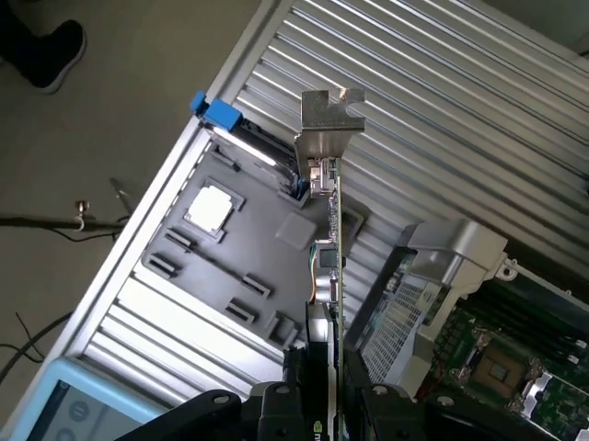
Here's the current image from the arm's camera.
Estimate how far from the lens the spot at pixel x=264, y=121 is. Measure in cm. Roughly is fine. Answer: Around 46 cm.
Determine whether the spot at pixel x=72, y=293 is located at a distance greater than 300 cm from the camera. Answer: No
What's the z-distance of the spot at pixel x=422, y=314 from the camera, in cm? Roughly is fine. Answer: It's roughly 31 cm from the lens.
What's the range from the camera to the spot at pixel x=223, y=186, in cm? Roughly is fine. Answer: About 44 cm.
